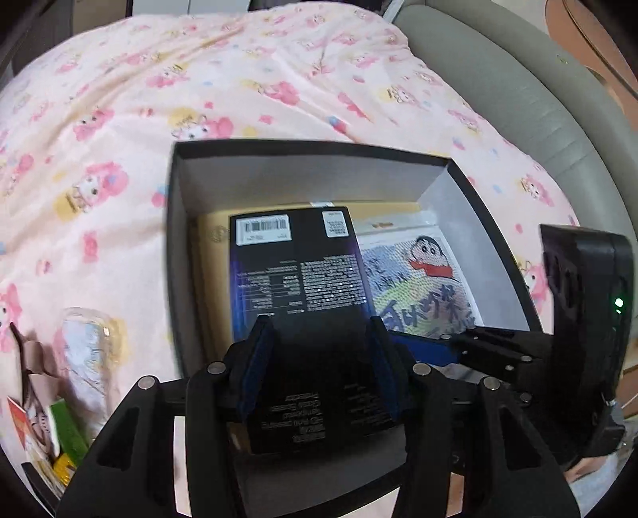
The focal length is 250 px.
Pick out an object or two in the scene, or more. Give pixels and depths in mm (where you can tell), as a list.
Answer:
- open black container [175, 223]: 125 mm
- clear case [89, 351]
- grey padded headboard [518, 80]
- cartoon-print pack [423, 295]: 213 mm
- pink cartoon-print bedspread [199, 80]: 285 mm

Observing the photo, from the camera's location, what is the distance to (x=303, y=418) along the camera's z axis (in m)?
0.12

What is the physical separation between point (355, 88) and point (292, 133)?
20.5cm

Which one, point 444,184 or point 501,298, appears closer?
point 501,298

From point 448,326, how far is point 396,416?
0.582 feet

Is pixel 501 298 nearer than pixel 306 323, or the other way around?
pixel 306 323

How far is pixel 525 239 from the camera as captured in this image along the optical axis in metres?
0.27

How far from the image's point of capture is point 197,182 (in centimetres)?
16.1

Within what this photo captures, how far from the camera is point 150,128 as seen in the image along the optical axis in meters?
0.22

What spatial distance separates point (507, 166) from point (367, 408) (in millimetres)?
470

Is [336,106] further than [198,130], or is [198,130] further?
[336,106]

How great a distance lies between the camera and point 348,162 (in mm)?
197

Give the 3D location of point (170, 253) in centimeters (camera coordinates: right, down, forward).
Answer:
(-7.3, -0.4, 10.7)

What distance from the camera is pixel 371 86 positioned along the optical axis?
1.254ft

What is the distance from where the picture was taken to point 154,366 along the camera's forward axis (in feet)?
0.47

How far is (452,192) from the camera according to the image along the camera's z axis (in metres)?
0.25

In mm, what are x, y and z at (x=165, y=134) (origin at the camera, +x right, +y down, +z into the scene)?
(-183, -154, 226)

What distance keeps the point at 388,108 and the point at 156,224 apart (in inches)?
15.95
